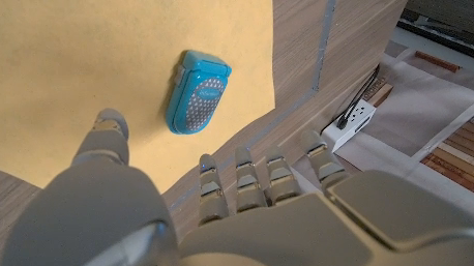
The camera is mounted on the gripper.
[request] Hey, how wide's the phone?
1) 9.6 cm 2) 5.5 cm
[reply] 2
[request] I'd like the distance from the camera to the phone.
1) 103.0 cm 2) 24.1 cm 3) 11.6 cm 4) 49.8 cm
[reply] 2
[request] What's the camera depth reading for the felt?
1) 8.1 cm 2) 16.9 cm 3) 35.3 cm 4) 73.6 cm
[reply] 2
